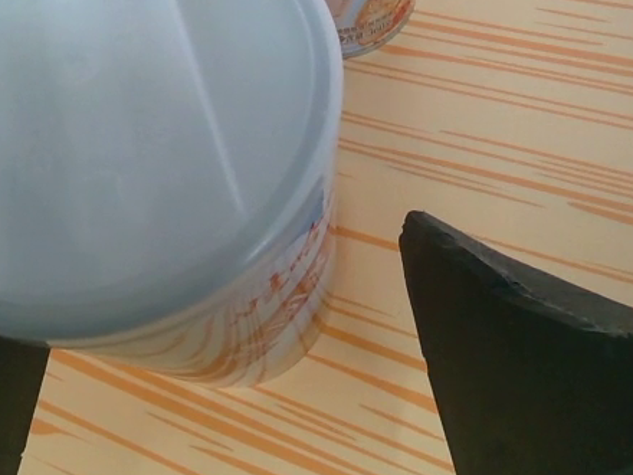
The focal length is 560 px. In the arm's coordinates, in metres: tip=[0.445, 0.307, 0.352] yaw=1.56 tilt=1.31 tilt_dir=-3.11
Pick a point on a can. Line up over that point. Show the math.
Can: pixel (169, 192)
Where the gripper would land: (234, 223)
Gap right in the image: about 0.007 m (as if seen from straight overhead; perspective puts the point's pixel left of the landing spot)
Gap up in the image: about -0.022 m (as if seen from straight overhead; perspective puts the point's pixel above the landing spot)
Image right, in the arm's axes = (cos(yaw), sin(yaw)) = (cos(1.56), sin(1.56)) = (0.011, 1.000)
Image up, in the arm's axes = (-sin(yaw), cos(yaw)) = (-1.000, 0.011)
Move = gap right * image right + gap up * image up = 0.007 * (0.011, 1.000) + (-0.022) * (-1.000, 0.011) = (0.022, 0.007) m
Target = tip + move = (0.445, 0.307) + (0.022, 0.007) = (0.467, 0.314) m
Distance to move = sqrt(0.022^2 + 0.007^2) = 0.023 m
Lined up to begin with (within 0.02 m)? 0.023 >= 0.02, so no
